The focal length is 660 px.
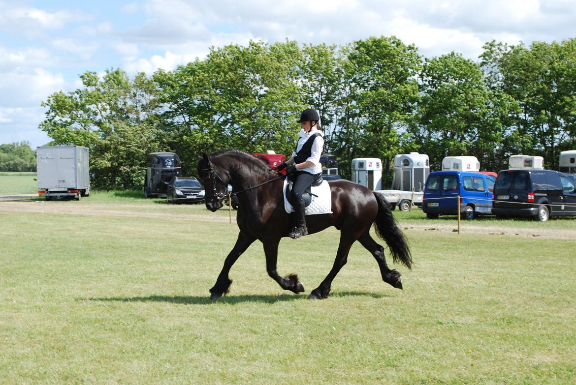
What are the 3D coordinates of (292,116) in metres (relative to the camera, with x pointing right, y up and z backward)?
(0.34, 5.52, -47.84)

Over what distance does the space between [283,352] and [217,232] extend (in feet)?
48.3

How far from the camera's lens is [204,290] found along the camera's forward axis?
383 inches

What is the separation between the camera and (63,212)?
1218 inches

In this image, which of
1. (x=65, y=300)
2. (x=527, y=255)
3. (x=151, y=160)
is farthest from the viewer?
(x=151, y=160)

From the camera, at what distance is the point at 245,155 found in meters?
9.12

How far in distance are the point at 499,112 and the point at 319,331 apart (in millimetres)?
43852

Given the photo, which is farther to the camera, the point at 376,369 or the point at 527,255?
the point at 527,255

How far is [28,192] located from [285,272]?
176 feet

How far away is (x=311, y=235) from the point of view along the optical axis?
19.8m

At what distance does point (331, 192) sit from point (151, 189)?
1492 inches

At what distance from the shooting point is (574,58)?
4791cm

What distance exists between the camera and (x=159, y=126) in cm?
5541

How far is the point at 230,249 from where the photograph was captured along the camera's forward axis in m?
15.7

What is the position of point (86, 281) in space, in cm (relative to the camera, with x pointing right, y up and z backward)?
(-327, -144, -1066)

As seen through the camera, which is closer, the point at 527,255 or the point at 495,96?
the point at 527,255

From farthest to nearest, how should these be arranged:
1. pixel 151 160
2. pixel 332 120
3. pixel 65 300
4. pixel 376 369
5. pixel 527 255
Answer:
pixel 332 120 → pixel 151 160 → pixel 527 255 → pixel 65 300 → pixel 376 369

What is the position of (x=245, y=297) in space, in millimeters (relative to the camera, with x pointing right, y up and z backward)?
(-581, -1454, -9070)

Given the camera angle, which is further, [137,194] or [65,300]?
[137,194]

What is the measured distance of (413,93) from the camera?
4875cm

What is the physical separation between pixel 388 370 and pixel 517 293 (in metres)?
4.39

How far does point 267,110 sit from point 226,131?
4.33 meters

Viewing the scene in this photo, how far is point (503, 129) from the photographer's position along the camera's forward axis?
158 ft
